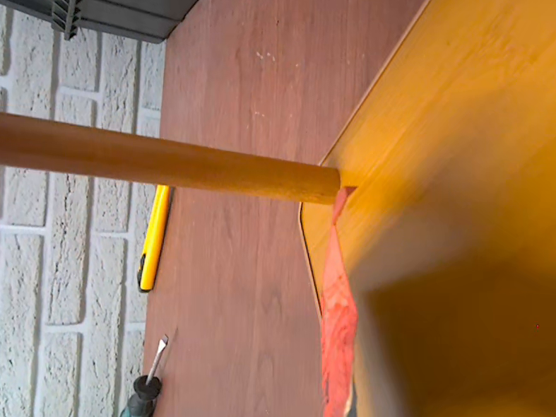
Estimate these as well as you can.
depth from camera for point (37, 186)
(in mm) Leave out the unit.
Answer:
647
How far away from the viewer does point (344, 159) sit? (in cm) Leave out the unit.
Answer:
20.5
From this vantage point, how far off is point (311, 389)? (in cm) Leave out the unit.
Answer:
22.3
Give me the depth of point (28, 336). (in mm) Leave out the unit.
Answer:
641
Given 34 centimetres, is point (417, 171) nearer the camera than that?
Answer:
yes
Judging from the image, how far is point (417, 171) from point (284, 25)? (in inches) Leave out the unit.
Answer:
6.4
